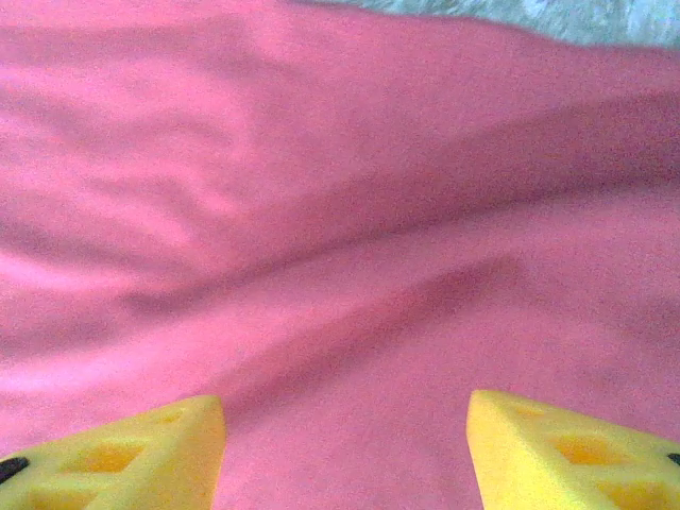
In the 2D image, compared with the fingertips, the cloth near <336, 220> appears higher.
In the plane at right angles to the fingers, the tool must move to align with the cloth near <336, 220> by 2 mm left and 26 mm up.
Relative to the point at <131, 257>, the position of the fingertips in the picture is lower.
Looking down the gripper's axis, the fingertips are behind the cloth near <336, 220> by 55 mm.
